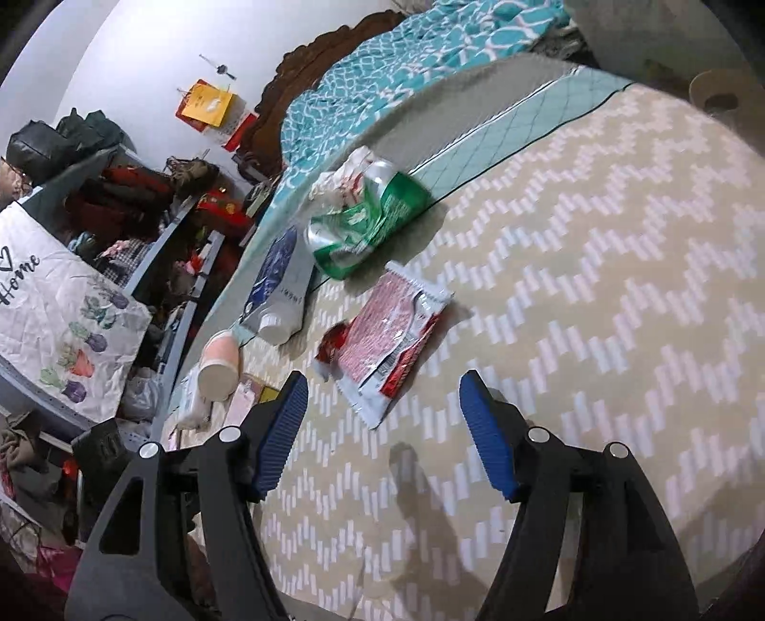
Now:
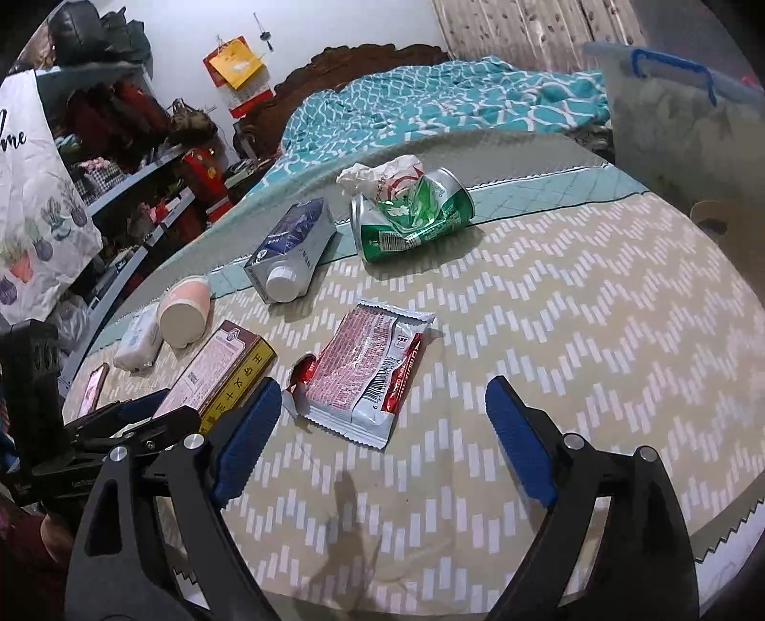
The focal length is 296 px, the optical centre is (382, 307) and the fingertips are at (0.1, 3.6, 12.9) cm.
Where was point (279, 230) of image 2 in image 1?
[261, 275]
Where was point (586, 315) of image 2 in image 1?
[568, 291]
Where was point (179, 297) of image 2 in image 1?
[209, 359]
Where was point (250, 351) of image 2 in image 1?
[259, 400]
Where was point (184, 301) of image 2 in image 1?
[212, 362]
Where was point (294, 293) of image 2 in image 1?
[285, 334]
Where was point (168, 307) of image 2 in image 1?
[200, 372]
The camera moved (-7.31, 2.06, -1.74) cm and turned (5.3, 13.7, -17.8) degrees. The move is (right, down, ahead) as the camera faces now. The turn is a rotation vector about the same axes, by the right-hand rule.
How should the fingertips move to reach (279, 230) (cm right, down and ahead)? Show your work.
In image 1: (261, 275)
Lens distortion: small
With the camera's turn undone = (261, 275) rotated by (-5.3, -13.7, 17.8) degrees = (185, 248)
Shift in x = 185 - 279 = -94 px
Pixels from centre = 185 - 382 = -197 px
Depth = (focal length × move right - pixels from centre × move ahead) / shift = (296 × (-7.31) - (-197) × (-1.74)) / (-94) = (-2163.76 - 342.78) / (-94) = -2506.54 / (-94) = 26.7 cm
Right of the camera ≈ -9.9 cm
Down from the camera ≈ -7.5 cm
Offset = (right, down, depth) - fingertips = (-9.9, -7.5, 26.7) - (0.1, 3.6, 12.9) = (-10.0, -11.1, 13.8) cm
Between the fingers? no
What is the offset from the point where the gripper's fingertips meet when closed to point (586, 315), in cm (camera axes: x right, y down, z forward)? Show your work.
In image 1: (568, 291)
Lens distortion: too large to triangulate
Depth by eye ≈ 14.9 cm
Right of the camera ≈ 12.4 cm
Down from the camera ≈ 0.5 cm
Offset = (right, down, depth) - fingertips = (12.4, 0.5, 14.9) - (0.1, 3.6, 12.9) = (12.3, -3.1, 2.0) cm
Between the fingers? no
